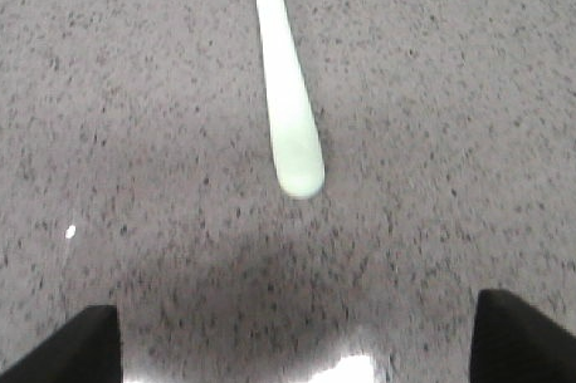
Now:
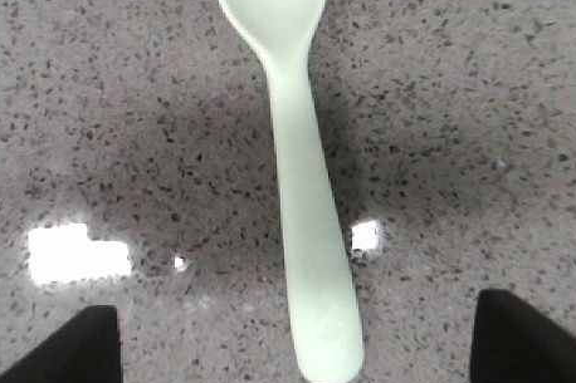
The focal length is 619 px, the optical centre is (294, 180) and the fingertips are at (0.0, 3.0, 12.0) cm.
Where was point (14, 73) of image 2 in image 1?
out of view
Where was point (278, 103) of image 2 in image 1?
[261, 0]
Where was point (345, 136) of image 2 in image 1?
[307, 32]
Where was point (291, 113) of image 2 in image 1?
[270, 6]
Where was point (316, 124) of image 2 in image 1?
[286, 16]
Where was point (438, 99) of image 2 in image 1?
[365, 11]
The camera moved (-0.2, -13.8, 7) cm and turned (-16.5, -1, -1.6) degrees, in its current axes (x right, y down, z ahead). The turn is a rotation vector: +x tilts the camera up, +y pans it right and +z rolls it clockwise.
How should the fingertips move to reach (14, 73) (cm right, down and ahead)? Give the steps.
In image 1: out of view, so can't triangulate
Depth ≈ 18.2 cm
Right of the camera = (x - centre x) · depth / focal length = (14 - 294) · 18.2 / 619 = -8.2 cm
Down from the camera = (y - centre y) · depth / focal length = (73 - 180) · 18.2 / 619 = -3.1 cm
Offset = (right, down, depth) - fingertips = (-8.2, -3.1, 18.2) - (0.0, 3.0, 12.0) = (-8.2, -6.1, 6.2) cm
If I closed now, would that point be between the fingertips? no
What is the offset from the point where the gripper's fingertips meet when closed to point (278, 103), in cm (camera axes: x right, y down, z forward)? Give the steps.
In image 1: (261, 0)
Lens distortion: small
With the camera's turn undone = (261, 0) rotated by (16.5, 1, 1.6) degrees = (276, -218)
Disparity in y = -218 - 103 = -321 px
Pixels from centre = -218 - 180 = -398 px
Depth = (focal length · move down - pixels from centre · move ahead) / disparity = (619 · (-13.8) - (-398) · 7) / (-321) = (-8542.2 - (-2786)) / (-321) = -5756.2 / (-321) = 17.9 cm
Right of the camera = (x - centre x) · depth / focal length = (278 - 294) · 17.9 / 619 = -0.5 cm
Down from the camera = (y - centre y) · depth / focal length = (103 - 180) · 17.9 / 619 = -2.2 cm
Offset = (right, down, depth) - fingertips = (-0.5, -2.2, 17.9) - (0.0, 3.0, 12.0) = (-0.5, -5.2, 5.9) cm
If I closed now, would that point be between the fingertips? no
